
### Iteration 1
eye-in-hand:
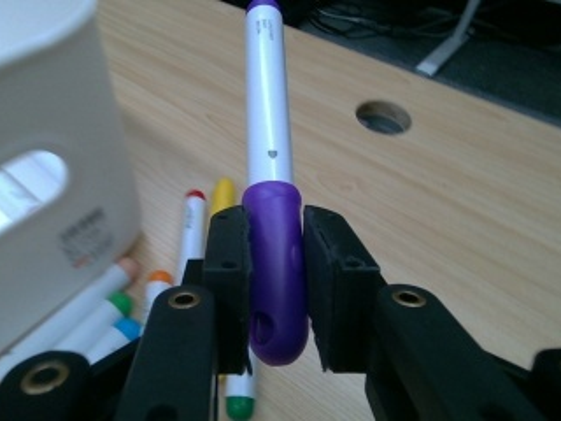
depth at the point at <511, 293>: 24.9 cm
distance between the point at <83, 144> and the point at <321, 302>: 12.2 cm
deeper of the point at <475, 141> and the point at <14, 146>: The point at <475, 141>
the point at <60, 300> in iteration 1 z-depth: 19.1 cm
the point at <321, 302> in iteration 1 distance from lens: 8.5 cm

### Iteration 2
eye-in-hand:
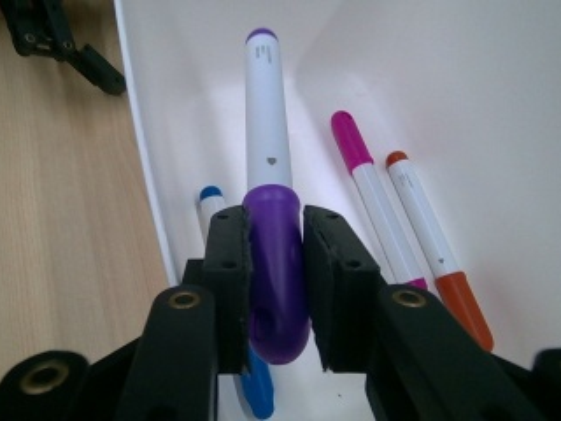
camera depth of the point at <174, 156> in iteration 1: 29.2 cm
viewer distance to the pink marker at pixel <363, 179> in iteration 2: 25.2 cm
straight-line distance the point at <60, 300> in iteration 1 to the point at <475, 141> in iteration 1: 33.6 cm
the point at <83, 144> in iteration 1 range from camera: 15.1 cm
